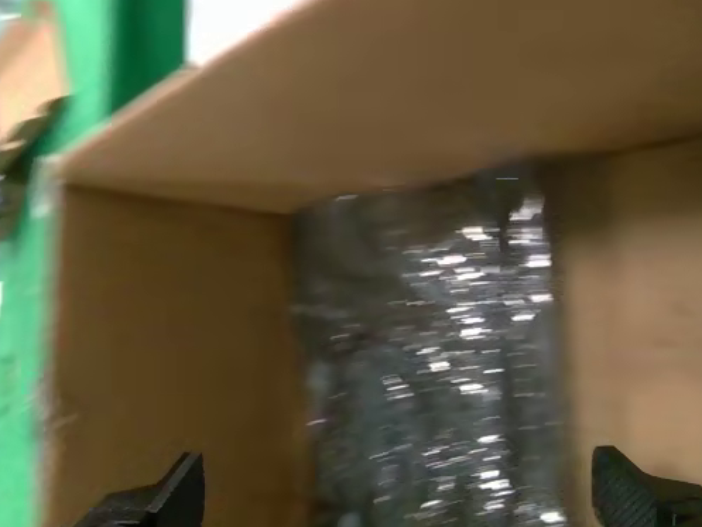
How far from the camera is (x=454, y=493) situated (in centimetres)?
25.7

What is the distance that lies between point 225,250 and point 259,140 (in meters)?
0.11

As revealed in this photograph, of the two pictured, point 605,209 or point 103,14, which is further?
point 103,14

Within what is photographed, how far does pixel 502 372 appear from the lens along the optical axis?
9.86 inches

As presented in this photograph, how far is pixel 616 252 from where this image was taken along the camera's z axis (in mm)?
220

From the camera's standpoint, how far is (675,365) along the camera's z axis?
0.20m

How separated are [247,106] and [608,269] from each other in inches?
6.09

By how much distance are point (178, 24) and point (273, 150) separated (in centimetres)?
68.7

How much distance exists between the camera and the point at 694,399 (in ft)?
0.65

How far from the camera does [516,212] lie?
246 mm

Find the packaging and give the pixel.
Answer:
[432,362]

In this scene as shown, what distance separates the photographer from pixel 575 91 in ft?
0.55

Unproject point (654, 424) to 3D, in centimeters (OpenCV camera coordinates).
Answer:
(11.5, 6.1, 20.6)

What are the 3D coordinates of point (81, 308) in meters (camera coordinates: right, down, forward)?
(-0.121, 0.020, 0.256)

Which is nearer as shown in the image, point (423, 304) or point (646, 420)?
point (646, 420)

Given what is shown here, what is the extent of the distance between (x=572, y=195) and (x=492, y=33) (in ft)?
0.40

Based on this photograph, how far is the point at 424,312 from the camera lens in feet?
0.90

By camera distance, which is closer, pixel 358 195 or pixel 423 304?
pixel 423 304
